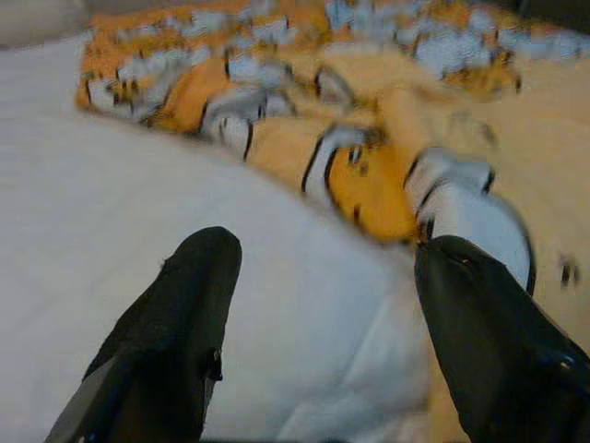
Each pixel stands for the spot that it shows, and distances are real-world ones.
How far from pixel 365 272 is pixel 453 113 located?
0.742ft

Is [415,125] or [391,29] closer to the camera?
[415,125]

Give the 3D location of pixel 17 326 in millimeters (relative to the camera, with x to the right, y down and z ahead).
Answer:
(-244, 89, 331)

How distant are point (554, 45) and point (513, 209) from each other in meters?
0.509

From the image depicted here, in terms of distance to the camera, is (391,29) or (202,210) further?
(391,29)

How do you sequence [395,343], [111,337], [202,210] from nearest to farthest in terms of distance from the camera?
1. [111,337]
2. [395,343]
3. [202,210]

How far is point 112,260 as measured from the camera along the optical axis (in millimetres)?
377

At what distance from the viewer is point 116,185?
0.471 m

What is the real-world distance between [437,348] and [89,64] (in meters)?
0.939

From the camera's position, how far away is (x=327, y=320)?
0.316 meters

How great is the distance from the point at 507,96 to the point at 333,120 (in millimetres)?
261

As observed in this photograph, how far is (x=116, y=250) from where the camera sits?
38.6cm

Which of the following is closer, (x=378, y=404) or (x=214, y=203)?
(x=378, y=404)

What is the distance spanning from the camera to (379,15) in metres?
0.901

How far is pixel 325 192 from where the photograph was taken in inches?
14.95

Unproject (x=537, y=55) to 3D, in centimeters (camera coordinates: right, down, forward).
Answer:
(39.1, -27.3, 61.7)

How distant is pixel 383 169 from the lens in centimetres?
38.8

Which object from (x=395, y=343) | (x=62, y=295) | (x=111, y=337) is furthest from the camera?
(x=62, y=295)

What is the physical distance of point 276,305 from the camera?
1.070ft

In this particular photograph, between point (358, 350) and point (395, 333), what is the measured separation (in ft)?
0.110

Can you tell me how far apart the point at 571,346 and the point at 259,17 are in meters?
1.080

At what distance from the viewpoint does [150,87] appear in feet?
1.830

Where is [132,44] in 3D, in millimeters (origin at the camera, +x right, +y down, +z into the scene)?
(-388, -418, 887)
